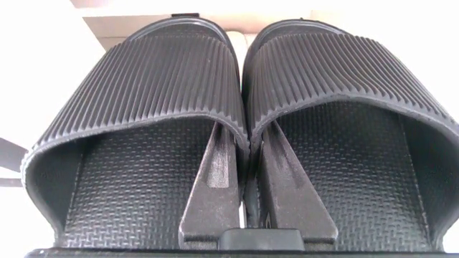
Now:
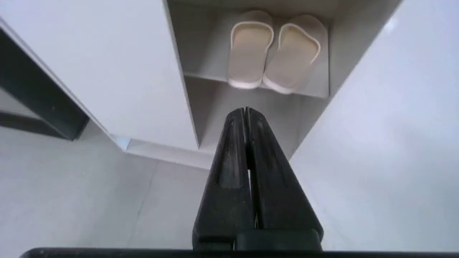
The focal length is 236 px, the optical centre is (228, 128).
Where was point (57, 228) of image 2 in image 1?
out of view
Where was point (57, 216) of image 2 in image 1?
out of view
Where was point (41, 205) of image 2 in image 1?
out of view
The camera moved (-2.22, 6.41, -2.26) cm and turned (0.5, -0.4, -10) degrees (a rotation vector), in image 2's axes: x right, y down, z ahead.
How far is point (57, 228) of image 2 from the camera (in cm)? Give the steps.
Match in image 1: out of view, so can't triangulate
Depth ≈ 70.2 cm
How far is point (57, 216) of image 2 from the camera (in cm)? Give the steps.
Match in image 1: out of view, so can't triangulate
Depth ≈ 71.9 cm
